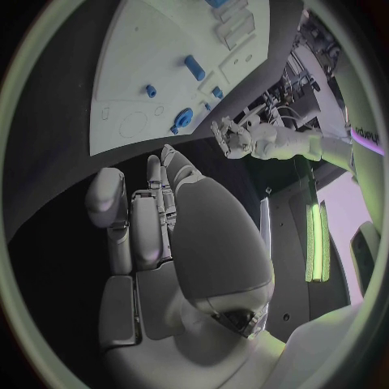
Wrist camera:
1. Pixel (207, 74) further away than pixel (236, 105)?
No
2. As seen in the photo, which lies farther from the camera: pixel (259, 89) or pixel (148, 137)?
Between pixel (259, 89) and pixel (148, 137), the more distant from the lens is pixel (259, 89).
3. What's the additional depth of pixel (133, 150) compared with pixel (200, 74)? (in inches)
How much farther pixel (133, 150) is than pixel (200, 74) from the camera: 6.2 inches.
4. Compute the depth of pixel (147, 143) in camera coordinates. (in inches)
The distance from the camera to pixel (147, 143) comes out to 11.8 inches.
5. How far is pixel (207, 74) to pixel (133, 150)? (in inches)
A straight line from pixel (207, 74) to pixel (133, 150) would be 10.0 inches long.
